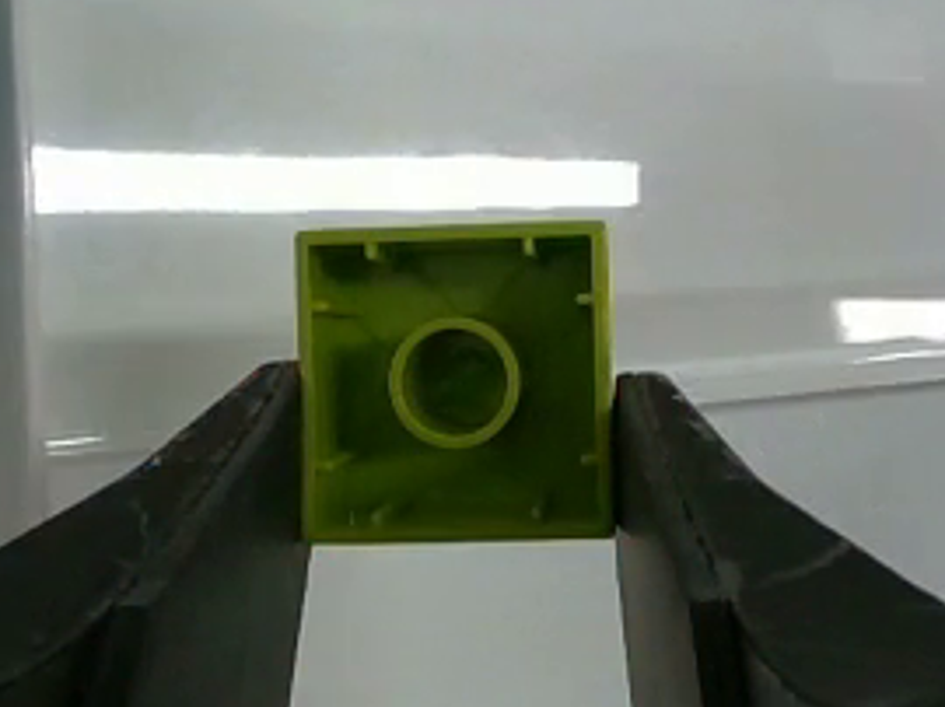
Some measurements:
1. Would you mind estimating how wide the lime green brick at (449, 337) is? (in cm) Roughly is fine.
roughly 3 cm
